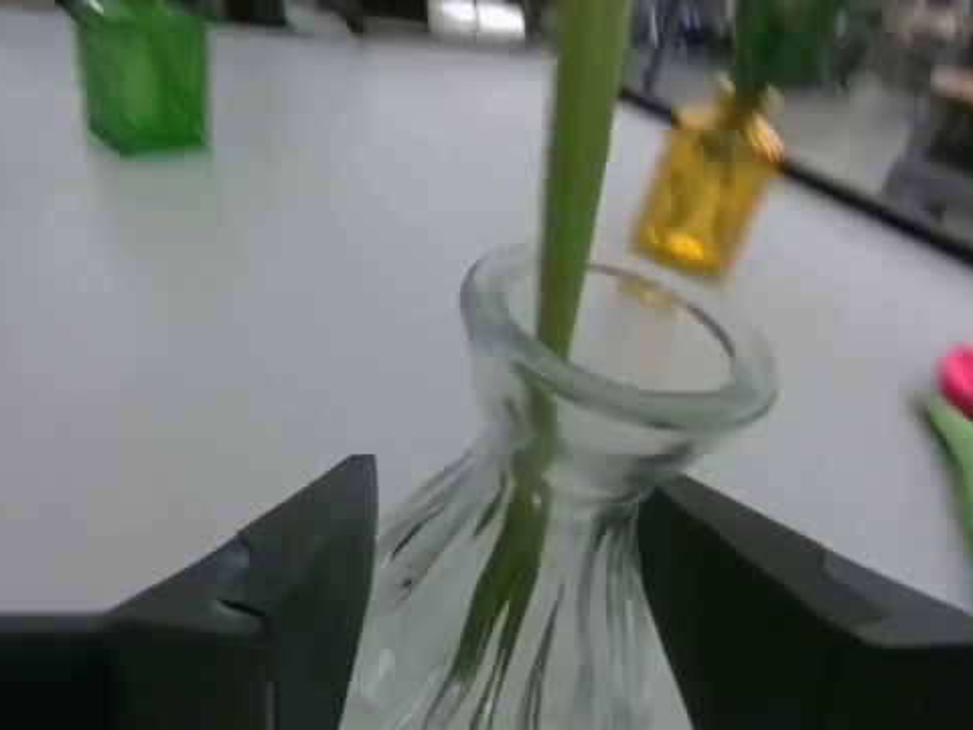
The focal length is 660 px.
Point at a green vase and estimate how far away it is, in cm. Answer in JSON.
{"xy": [140, 37], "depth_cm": 32.1}
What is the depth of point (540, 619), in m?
0.112
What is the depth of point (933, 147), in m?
2.476
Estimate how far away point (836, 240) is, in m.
0.475
